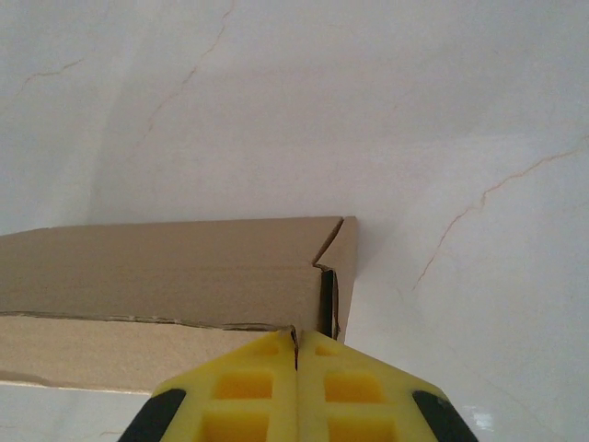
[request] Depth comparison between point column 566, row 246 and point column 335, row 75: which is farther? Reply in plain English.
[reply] Point column 335, row 75 is the farther one.
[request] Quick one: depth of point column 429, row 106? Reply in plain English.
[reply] Point column 429, row 106 sits about 272 mm away.
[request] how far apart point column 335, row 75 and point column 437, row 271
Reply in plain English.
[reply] Around 172 mm, point to point.
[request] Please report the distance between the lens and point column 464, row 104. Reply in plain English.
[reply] Approximately 266 mm.
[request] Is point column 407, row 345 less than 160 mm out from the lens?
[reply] nope
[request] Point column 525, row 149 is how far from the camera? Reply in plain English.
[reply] 254 mm, roughly.
